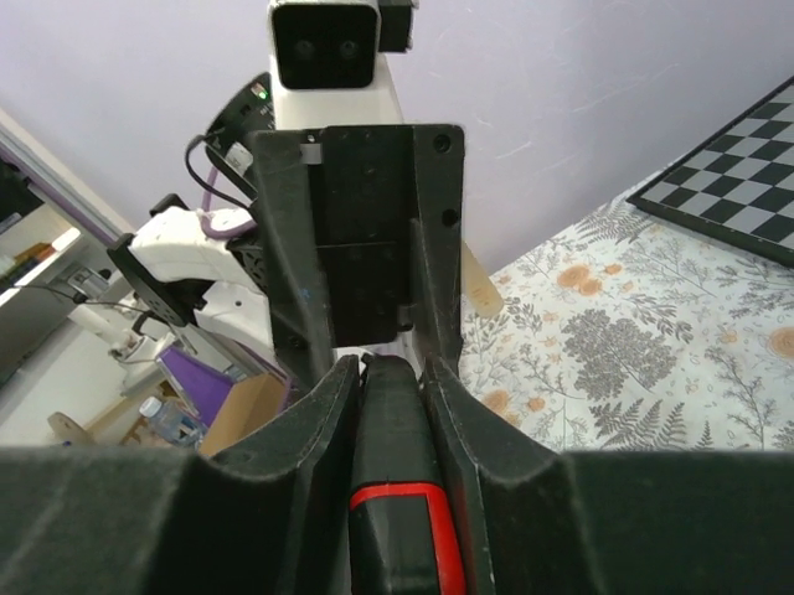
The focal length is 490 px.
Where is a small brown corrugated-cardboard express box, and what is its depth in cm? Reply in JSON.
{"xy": [252, 403], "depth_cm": 73.2}
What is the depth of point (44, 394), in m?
2.25
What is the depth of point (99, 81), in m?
0.63
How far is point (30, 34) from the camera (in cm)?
59.9
